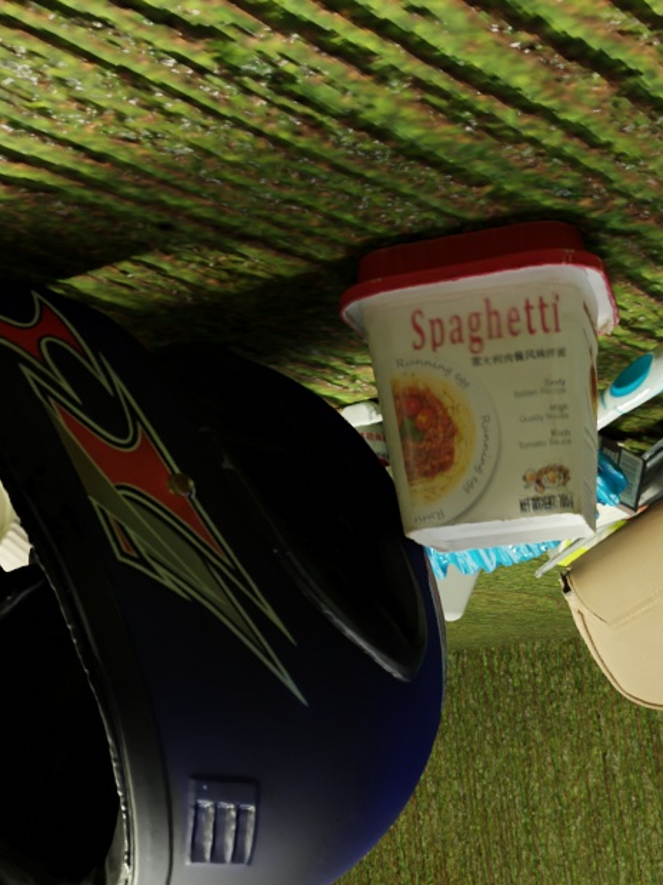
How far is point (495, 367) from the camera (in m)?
0.528
